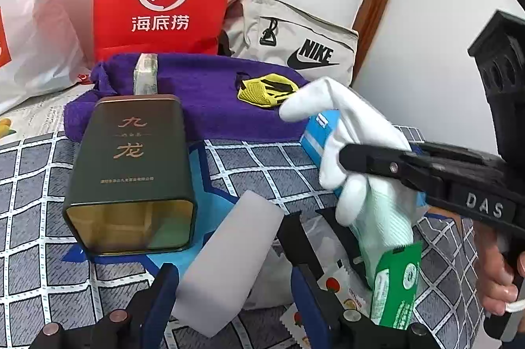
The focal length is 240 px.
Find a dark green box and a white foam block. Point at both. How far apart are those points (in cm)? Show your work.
Dark green box: pixel (130, 199), depth: about 11.9 cm
White foam block: pixel (213, 291), depth: about 11.0 cm
Difference in the image plane: about 6.3 cm
Depth difference = 11.9 - 11.0 = 0.9 cm
Straight-line distance = sqrt(difference in the image plane^2 + depth difference^2) = sqrt(6.3^2 + 0.9^2) = 6.4 cm
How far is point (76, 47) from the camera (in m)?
0.26
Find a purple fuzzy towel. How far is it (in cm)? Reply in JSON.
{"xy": [202, 80], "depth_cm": 35.3}
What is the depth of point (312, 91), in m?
0.14
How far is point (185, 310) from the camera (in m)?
0.11
